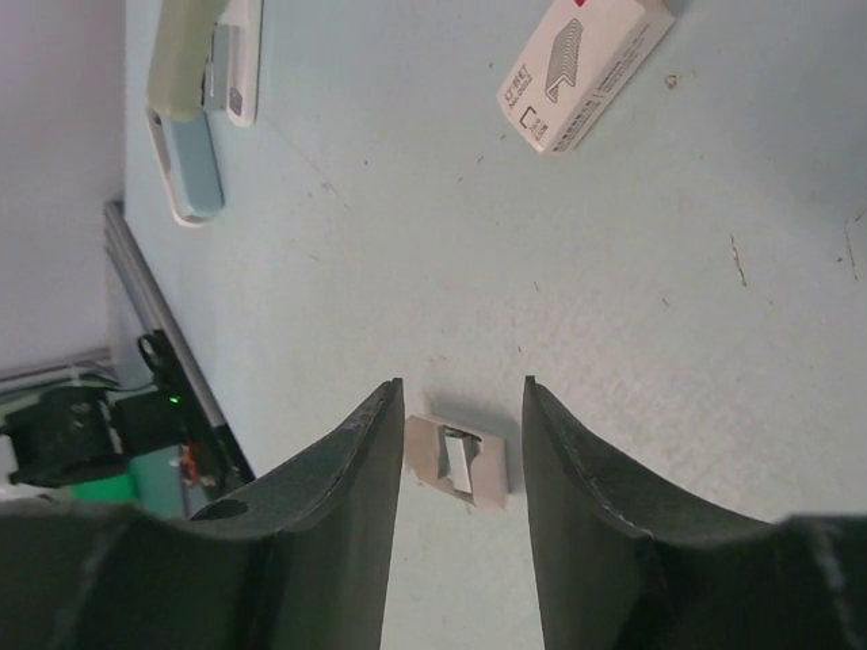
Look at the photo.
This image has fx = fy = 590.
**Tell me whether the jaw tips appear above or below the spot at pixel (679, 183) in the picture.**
In the picture, the jaw tips are below the spot at pixel (679, 183).

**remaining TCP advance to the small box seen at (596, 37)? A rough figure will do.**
That'd be 9cm.

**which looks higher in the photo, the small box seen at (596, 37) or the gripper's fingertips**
In the photo, the small box seen at (596, 37) appears higher than the gripper's fingertips.

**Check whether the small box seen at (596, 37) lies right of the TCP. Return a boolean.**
true

